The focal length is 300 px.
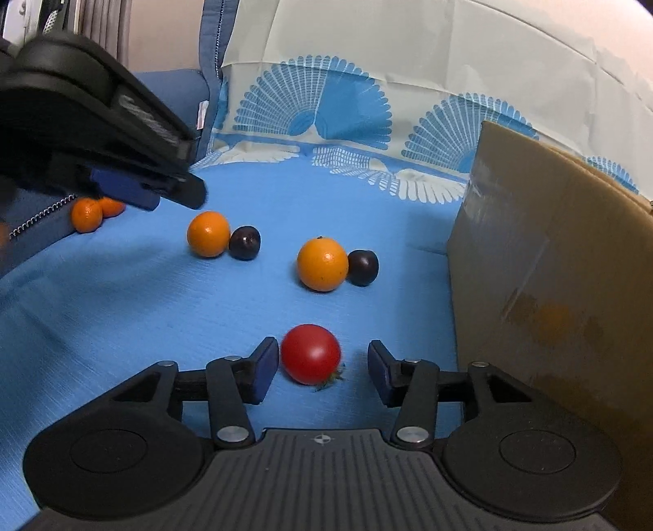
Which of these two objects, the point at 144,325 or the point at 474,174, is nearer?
the point at 144,325

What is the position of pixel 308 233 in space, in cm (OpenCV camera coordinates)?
(-1.3, -3.9, 28.9)

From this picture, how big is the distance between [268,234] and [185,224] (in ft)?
0.283

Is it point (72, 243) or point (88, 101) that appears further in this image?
point (72, 243)

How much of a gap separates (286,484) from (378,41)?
0.573 m

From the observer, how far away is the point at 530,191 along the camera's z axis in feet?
0.421

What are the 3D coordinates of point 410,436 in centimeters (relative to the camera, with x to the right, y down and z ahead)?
(1.9, 3.4, 5.6)

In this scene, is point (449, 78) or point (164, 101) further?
point (449, 78)

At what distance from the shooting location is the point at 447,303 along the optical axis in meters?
0.228

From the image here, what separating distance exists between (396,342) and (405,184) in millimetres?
277

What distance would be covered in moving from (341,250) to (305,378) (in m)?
0.107

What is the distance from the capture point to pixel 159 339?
0.164 meters

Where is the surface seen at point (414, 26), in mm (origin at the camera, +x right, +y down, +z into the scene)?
(160, -427, 381)

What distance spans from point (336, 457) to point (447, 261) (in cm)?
26.1

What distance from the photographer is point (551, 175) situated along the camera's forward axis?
0.107m

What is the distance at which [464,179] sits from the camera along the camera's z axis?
47.5cm

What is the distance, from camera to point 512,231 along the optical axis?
145 millimetres

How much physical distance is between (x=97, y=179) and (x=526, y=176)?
0.241 m

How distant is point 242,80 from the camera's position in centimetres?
45.5

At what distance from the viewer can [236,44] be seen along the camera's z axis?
17.27 inches

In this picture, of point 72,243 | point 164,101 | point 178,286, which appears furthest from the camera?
point 164,101

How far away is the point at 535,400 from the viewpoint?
0.060 metres

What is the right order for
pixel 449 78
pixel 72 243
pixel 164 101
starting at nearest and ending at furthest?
1. pixel 72 243
2. pixel 164 101
3. pixel 449 78
